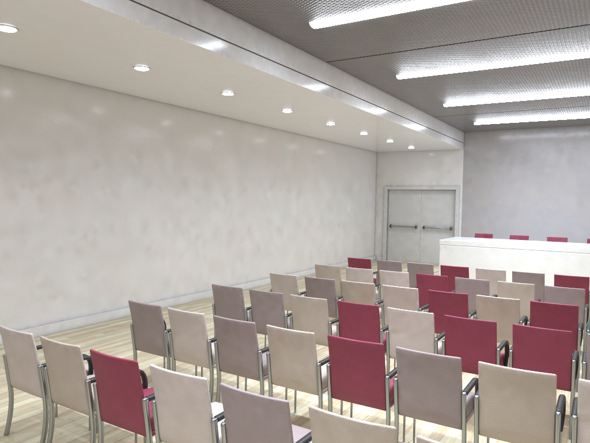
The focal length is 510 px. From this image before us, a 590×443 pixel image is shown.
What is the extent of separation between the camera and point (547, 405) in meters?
3.08

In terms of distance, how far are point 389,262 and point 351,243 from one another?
653 centimetres

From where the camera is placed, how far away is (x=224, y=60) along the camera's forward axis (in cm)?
596

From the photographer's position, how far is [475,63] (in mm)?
7687

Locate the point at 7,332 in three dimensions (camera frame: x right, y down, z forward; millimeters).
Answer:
(-2156, 829, 3835)

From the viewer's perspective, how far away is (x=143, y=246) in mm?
8441

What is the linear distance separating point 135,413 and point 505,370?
7.60ft

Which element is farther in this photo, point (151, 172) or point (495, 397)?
point (151, 172)

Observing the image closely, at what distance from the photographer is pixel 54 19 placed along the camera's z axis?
4.68 metres

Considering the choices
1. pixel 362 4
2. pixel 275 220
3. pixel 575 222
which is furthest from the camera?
pixel 575 222

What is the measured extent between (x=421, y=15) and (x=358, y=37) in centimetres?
102

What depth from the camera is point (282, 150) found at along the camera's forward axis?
38.9ft

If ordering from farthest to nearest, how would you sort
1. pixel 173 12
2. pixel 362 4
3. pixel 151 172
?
pixel 151 172, pixel 362 4, pixel 173 12

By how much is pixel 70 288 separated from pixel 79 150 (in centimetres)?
199

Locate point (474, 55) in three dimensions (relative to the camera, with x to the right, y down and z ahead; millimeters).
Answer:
(2554, -2372, 7270)

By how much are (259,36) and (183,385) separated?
15.4 ft

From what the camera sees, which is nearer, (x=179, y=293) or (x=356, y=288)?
(x=356, y=288)

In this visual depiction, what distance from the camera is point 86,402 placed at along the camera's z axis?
138 inches

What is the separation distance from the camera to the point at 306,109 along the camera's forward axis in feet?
29.8

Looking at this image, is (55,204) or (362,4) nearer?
(362,4)

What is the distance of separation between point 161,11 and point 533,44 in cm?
481

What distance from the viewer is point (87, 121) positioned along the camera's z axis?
24.4 feet

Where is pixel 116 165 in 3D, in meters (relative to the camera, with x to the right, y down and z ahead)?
(-2.77, -0.88, 7.91)
